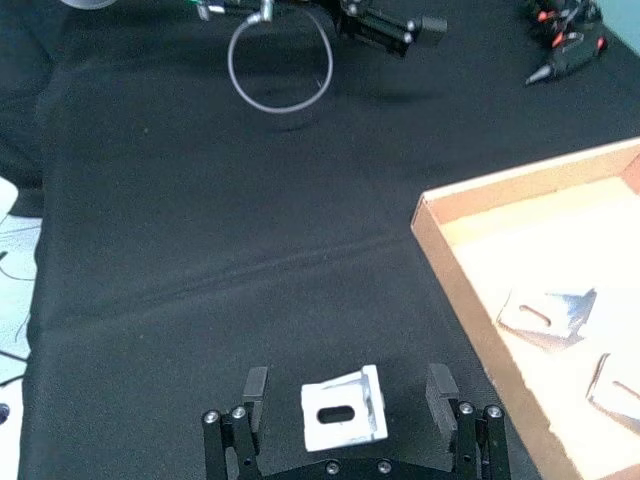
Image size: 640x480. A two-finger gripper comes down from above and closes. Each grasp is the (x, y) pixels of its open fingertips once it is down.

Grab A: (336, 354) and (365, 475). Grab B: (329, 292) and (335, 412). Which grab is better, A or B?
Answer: A

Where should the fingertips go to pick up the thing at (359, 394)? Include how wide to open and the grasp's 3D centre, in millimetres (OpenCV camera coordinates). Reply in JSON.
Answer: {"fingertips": [[341, 475], [359, 354]], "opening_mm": 64, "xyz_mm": [18, 96, 220]}

